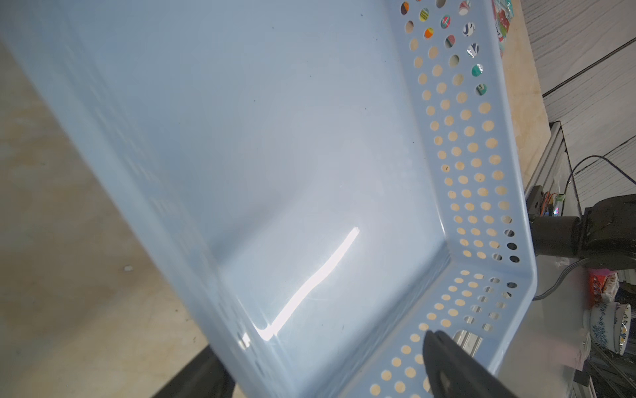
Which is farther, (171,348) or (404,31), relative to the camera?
(404,31)

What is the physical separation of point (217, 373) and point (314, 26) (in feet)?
0.671

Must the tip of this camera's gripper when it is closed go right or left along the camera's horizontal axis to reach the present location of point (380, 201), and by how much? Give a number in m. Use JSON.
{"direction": "right", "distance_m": 0.050}

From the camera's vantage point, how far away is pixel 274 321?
0.153 metres

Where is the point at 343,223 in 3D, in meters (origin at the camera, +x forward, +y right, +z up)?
(0.183, 0.014, -0.010)

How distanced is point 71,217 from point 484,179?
296mm

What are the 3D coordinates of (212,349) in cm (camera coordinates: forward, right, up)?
(7.9, -4.0, -4.6)

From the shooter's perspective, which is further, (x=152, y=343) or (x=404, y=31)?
(x=404, y=31)

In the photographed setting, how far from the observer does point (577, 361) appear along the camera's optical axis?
59.7cm

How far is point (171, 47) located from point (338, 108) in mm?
111

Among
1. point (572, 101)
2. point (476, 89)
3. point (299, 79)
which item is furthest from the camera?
point (572, 101)

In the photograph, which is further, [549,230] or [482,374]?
[549,230]

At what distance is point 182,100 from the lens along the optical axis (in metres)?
0.125

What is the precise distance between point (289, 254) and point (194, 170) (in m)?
0.078

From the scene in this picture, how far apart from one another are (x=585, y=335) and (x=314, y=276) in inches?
37.34

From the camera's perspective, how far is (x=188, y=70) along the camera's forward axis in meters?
0.126

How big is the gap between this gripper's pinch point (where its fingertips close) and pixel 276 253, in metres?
0.071

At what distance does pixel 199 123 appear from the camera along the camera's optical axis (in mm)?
129

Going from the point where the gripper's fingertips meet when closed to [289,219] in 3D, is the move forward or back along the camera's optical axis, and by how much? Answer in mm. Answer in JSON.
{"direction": "forward", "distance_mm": 63}

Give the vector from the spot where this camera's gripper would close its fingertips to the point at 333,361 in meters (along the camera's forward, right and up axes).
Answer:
(0.082, 0.006, -0.061)

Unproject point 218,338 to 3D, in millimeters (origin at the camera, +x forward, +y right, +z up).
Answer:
(74, -36, -40)

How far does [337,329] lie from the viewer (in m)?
0.179

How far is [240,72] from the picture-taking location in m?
0.141

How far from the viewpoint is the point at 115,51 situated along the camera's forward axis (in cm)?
11.1

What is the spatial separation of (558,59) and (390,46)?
55.8 centimetres

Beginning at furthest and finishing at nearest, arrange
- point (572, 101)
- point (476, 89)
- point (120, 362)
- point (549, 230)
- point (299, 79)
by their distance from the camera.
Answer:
point (572, 101)
point (549, 230)
point (476, 89)
point (299, 79)
point (120, 362)

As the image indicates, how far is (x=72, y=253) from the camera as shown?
0.109 metres
